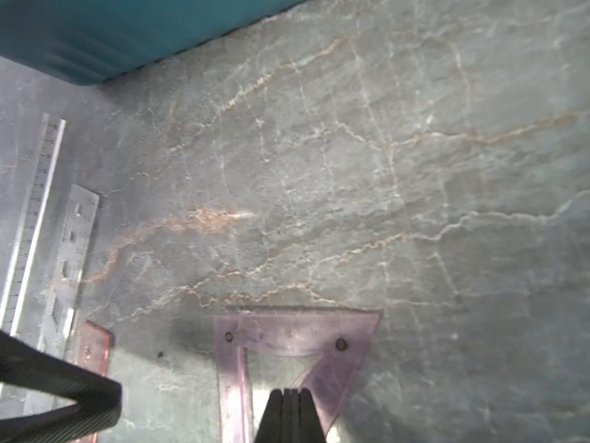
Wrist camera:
**Question:** How would the gripper need to translate, in its own coordinates, for its tips to touch the purple tinted triangle ruler in centimeters? Roughly is fine.
**Answer:** 2 cm right / 1 cm up / 2 cm forward

**Question:** Operator question: is the dark teal storage box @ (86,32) to the gripper's left in this view? Return a boolean.
**Answer:** True

**Question:** How far must the end effector move forward until its tips are level with the dark teal storage box in centimeters? Roughly is fine.
**Answer:** 9 cm

